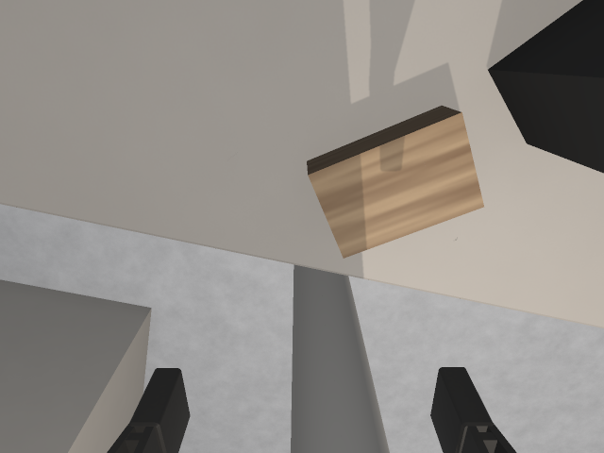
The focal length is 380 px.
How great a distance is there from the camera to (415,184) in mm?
143

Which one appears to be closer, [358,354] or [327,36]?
[327,36]

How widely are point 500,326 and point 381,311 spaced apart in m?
0.371

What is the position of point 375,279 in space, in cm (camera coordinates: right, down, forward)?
(3.6, 2.6, 18.5)

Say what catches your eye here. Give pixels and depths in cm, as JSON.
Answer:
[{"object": "block", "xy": [397, 180], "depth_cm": 14.2}]

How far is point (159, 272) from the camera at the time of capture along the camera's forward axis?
3.483ft

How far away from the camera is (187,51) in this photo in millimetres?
142

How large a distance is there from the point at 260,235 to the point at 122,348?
3.066ft

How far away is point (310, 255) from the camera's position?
0.179 metres

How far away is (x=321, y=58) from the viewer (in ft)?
0.472

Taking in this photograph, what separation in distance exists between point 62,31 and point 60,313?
106.6cm

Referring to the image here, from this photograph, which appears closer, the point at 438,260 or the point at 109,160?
the point at 109,160

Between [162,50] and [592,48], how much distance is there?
5.45 inches

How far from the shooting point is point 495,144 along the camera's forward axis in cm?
15.8

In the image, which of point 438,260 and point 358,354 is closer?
point 438,260

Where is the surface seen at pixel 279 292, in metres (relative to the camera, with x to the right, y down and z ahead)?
(-0.064, 0.189, 1.093)

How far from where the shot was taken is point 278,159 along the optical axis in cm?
16.0

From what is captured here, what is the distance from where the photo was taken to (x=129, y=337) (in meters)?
0.986
